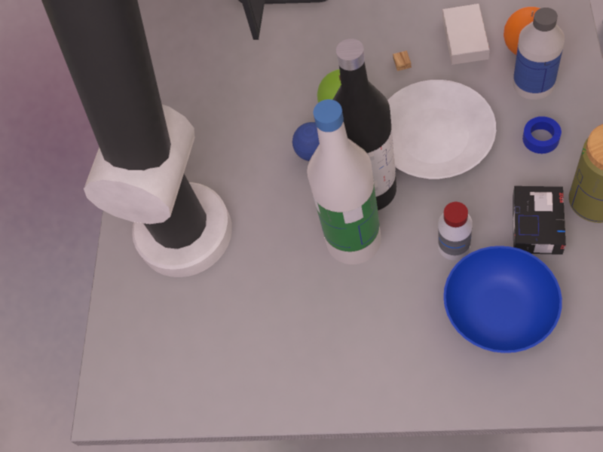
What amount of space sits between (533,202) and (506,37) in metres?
0.272

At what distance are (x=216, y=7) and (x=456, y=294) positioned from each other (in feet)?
2.144

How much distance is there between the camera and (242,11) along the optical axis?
51.42 inches

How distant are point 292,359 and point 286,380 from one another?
0.029 m

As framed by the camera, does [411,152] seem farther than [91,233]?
No

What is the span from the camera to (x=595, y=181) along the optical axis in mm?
951

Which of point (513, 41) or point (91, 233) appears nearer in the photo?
point (513, 41)

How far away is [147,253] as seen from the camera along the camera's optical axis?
3.535 feet

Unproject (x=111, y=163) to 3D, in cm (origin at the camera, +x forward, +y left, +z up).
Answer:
(88.8, 21.6, 7.1)

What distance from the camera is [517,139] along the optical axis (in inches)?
43.84

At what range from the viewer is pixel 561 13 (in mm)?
1205

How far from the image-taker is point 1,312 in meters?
2.021

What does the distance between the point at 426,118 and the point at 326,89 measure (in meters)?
0.154

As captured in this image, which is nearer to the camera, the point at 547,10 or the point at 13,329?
the point at 547,10

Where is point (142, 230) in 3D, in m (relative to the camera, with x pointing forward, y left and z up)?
(1.096, 0.223, -0.007)

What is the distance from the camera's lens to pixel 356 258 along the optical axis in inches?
41.20

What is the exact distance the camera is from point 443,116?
3.759 feet
